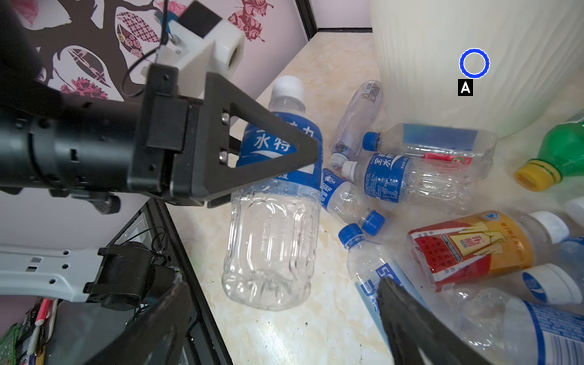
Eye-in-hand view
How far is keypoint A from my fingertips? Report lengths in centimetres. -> 28.4 cm
